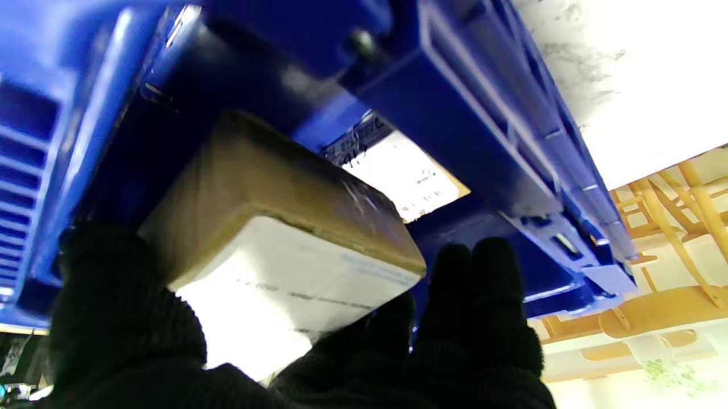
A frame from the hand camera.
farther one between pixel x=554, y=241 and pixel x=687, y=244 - Pixel x=687, y=244.
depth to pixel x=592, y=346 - 19.6 inches.
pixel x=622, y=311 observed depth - 19.8 inches.
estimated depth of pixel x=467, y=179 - 2.9 inches.
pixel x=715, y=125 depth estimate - 10.9 inches.
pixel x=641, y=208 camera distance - 21.4 inches.
